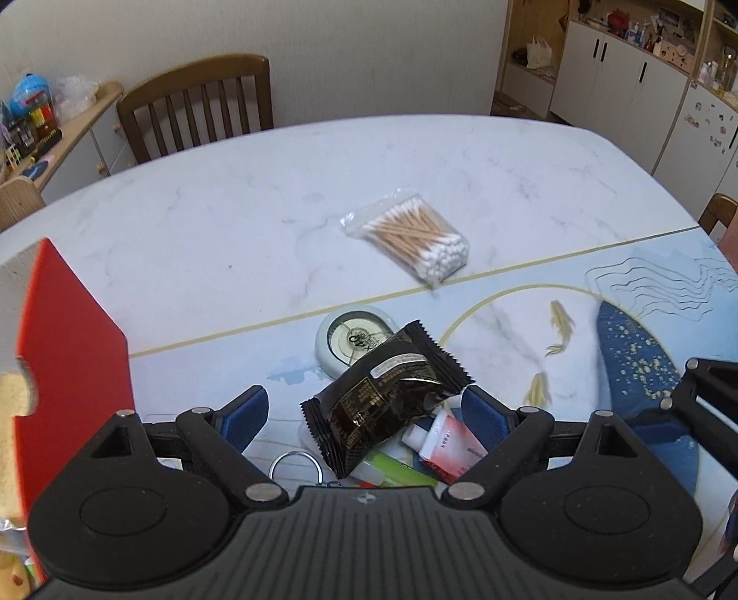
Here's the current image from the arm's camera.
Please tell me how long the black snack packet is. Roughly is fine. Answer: 8 cm
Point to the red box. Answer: (69,350)
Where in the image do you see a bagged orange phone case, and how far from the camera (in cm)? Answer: The camera can't see the bagged orange phone case from here.
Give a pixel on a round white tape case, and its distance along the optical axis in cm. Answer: (352,341), 20 cm
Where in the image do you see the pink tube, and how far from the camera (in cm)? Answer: (445,445), 15 cm
